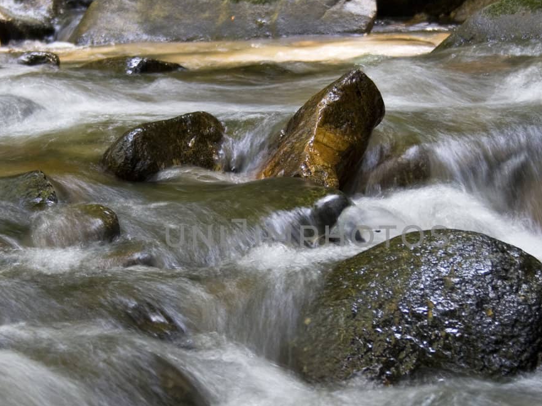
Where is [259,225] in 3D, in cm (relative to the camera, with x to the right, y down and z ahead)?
(-5, 10, 406)

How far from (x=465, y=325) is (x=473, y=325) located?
0.03 m

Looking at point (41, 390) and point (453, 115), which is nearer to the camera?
point (41, 390)

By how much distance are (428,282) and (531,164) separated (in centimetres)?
226

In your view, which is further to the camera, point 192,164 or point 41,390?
point 192,164

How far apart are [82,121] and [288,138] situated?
154 cm

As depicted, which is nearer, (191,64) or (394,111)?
(394,111)

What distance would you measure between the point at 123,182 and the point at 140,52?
4.57 m

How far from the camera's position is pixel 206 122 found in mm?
5197

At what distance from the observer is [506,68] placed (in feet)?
22.2

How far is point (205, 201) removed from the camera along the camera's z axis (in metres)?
4.33

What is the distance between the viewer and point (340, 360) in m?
3.03

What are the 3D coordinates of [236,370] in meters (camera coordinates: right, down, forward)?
(-0.11, 0.55, 3.09)

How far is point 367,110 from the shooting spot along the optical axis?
493 centimetres

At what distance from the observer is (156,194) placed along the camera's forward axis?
4.55m

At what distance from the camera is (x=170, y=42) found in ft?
32.1

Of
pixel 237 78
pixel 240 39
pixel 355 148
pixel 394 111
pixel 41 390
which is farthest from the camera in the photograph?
pixel 240 39

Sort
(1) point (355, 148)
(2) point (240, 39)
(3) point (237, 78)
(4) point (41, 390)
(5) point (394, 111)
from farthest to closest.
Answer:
1. (2) point (240, 39)
2. (3) point (237, 78)
3. (5) point (394, 111)
4. (1) point (355, 148)
5. (4) point (41, 390)

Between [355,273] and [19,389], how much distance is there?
1206 millimetres

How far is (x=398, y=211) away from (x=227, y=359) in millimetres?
1757

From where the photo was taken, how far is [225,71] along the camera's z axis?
24.6 ft

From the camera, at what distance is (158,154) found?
4.89 metres

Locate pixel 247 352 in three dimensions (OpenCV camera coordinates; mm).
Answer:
(-81, 519, 3244)
